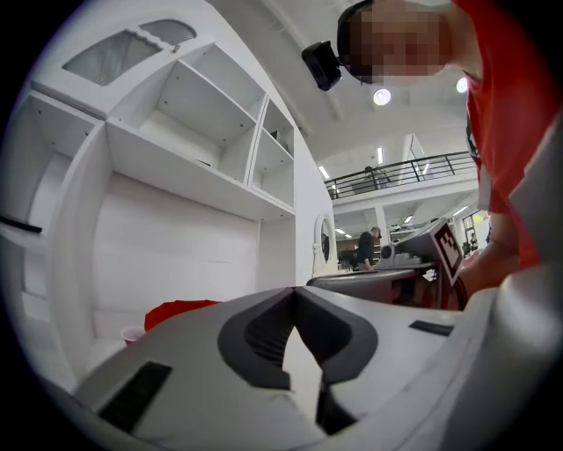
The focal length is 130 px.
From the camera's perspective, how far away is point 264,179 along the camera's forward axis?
29.85 inches

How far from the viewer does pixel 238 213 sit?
0.59 meters

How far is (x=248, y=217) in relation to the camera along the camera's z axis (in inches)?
25.35

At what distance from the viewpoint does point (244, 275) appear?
62.0 cm

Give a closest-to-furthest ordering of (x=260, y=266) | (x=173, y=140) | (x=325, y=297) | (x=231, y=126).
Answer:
1. (x=325, y=297)
2. (x=173, y=140)
3. (x=231, y=126)
4. (x=260, y=266)

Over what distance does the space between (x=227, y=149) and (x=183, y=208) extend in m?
0.34

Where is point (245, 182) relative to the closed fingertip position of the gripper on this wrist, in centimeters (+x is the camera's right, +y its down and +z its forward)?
(-13.1, -18.6, 28.4)

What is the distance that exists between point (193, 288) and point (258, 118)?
71.8 centimetres

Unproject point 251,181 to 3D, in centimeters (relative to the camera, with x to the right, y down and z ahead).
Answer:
(-11.2, -14.4, 41.2)

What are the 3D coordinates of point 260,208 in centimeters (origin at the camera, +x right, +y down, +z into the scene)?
(-10.1, -6.9, 53.5)

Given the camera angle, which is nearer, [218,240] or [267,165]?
[218,240]

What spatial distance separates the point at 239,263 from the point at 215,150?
0.55 m

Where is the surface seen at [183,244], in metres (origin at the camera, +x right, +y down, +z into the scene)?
(-0.370, 0.070, 0.411)

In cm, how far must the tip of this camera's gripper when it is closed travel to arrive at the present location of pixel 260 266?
57.9

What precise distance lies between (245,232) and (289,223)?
227mm

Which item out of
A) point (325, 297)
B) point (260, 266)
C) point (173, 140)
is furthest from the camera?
point (260, 266)

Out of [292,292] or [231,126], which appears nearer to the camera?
[292,292]

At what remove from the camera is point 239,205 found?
1.677 ft

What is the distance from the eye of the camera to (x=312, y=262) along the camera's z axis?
4.151ft

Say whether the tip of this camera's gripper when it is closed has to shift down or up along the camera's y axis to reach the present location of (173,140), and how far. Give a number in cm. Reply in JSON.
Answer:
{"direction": "up", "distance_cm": 38.3}

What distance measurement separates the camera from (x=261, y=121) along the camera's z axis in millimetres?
471

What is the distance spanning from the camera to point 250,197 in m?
0.44

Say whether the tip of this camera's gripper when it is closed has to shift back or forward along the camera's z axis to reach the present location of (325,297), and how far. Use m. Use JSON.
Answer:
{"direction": "back", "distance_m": 0.022}

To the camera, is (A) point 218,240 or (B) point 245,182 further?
(A) point 218,240

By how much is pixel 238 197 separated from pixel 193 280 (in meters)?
0.36

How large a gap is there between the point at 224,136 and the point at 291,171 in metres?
0.37

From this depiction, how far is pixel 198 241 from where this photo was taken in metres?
0.46
